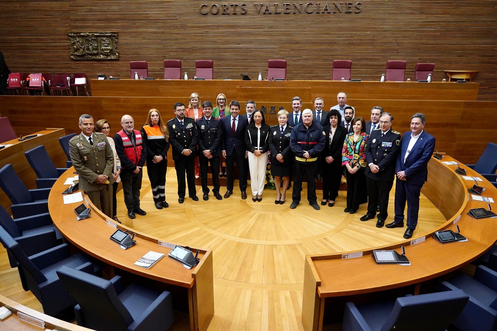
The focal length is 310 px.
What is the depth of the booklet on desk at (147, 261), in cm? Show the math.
Endpoints: (133, 264), (164, 254)
Real size ≈ 25.4 cm
Size in the image = √((164 - 133)² + (264 - 254)²) = 33 px
Depth = focal length · real size / size in the image = 310 · 25.4 / 33 = 238.6 cm
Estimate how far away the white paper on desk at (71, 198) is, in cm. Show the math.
Endpoints: (63, 200), (82, 196)
Real size ≈ 23.0 cm
Size in the image = √((82 - 63)² + (200 - 196)²) = 19 px
Depth = focal length · real size / size in the image = 310 · 23.0 / 19 = 375.3 cm
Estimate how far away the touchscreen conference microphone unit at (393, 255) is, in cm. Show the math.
Endpoints: (374, 260), (406, 256)
Real size ≈ 25.1 cm
Size in the image = √((406 - 374)² + (260 - 256)²) = 32 px
Depth = focal length · real size / size in the image = 310 · 25.1 / 32 = 243.2 cm
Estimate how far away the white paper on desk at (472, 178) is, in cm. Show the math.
Endpoints: (462, 177), (482, 179)
Real size ≈ 26.3 cm
Size in the image = √((482 - 462)² + (179 - 177)²) = 20 px
Depth = focal length · real size / size in the image = 310 · 26.3 / 20 = 407.6 cm
